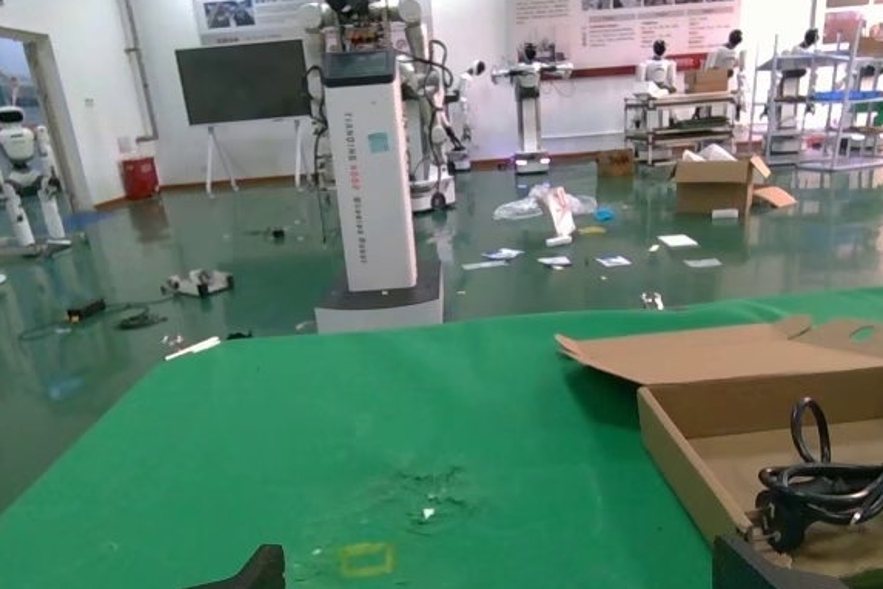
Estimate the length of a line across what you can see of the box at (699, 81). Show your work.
Physical size ≈ 40.1 cm
Opposite edges: (684, 83), (727, 80)
Size in the image = sqrt((727 - 684)^2 + (83 - 80)^2) = 43 px
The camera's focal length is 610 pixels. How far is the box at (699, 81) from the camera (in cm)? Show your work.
Distance from the camera = focal length * physical size / size in the image = 610 * 40.1 / 43 = 568.9 cm
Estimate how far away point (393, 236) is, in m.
2.449
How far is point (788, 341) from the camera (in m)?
0.667
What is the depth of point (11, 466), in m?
2.068
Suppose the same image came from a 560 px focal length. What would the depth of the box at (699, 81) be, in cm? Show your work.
Distance from the camera = focal length * physical size / size in the image = 560 * 40.1 / 43 = 522.2 cm
